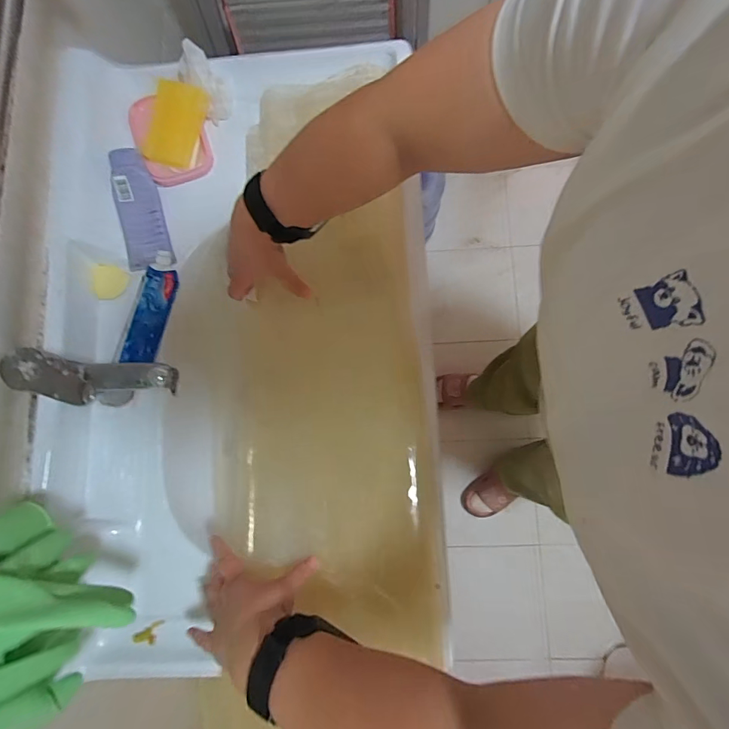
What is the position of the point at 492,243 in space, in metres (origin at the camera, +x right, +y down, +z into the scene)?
(0.423, -0.399, 1.345)

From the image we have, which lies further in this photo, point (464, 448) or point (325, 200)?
point (464, 448)

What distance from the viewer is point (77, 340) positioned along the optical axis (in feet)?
1.722

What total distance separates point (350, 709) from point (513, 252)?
4.226ft

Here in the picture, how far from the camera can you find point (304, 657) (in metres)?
0.301

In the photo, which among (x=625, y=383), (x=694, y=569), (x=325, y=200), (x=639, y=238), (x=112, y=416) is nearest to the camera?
(x=694, y=569)

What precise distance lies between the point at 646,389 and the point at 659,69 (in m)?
0.153

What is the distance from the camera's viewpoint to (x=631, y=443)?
0.744 ft

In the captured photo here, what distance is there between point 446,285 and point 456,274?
4.8 cm

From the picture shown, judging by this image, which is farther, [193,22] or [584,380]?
[193,22]

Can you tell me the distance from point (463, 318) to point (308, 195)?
39.87 inches

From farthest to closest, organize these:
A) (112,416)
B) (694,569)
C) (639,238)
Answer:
(112,416) → (639,238) → (694,569)

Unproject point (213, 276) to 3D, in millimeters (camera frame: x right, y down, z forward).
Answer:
(-214, -124, 575)

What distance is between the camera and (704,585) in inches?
6.73

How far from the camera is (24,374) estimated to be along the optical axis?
0.381m

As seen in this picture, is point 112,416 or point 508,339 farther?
point 508,339

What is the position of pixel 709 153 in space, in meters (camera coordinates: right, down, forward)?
(0.141, -0.086, 0.166)

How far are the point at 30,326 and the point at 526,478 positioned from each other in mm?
1014

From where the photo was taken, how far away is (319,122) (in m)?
0.334

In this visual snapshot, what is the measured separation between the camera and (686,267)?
0.191m

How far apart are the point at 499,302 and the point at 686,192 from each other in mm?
1166

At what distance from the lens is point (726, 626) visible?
0.161 metres

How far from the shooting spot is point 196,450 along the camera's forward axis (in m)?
0.569
